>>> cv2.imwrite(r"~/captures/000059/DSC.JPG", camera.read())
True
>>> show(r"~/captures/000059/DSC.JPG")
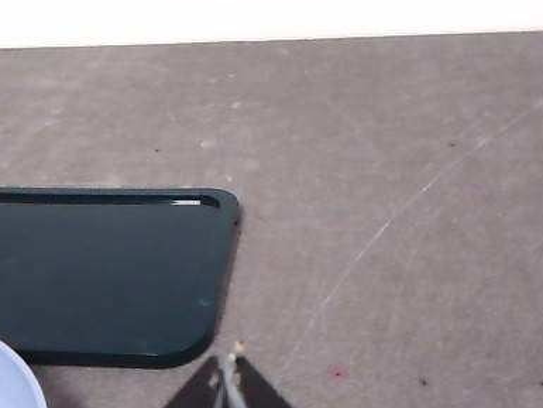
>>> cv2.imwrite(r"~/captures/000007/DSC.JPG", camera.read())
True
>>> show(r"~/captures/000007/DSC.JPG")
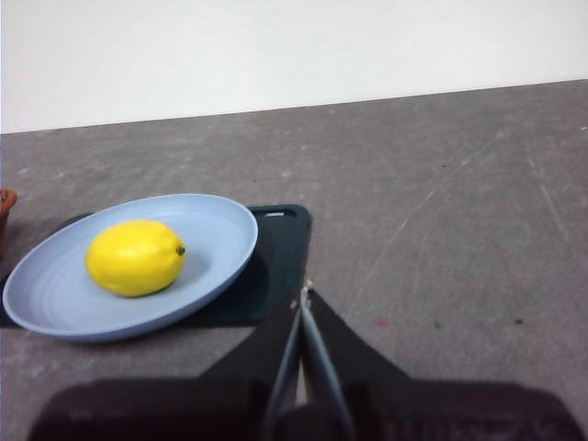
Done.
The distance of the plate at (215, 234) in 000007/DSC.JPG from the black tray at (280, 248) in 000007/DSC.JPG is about 6.5 cm.
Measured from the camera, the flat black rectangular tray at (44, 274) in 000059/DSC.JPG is 35.3 cm away.
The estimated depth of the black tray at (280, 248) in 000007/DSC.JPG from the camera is 37.2 cm.
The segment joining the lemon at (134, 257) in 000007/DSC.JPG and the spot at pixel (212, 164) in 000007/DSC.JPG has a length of 27.7 cm.
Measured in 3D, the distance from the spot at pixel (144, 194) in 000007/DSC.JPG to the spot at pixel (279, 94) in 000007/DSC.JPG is 33.7 cm.
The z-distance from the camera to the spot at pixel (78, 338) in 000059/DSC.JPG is 30.6 cm.
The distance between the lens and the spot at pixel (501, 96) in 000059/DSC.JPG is 57.1 cm.
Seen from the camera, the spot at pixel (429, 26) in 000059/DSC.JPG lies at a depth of 73.9 cm.
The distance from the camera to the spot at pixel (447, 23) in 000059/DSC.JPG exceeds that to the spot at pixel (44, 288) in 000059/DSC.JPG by 39.5 cm.
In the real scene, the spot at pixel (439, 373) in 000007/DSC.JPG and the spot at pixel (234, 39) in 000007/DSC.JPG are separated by 62.9 cm, point to point.
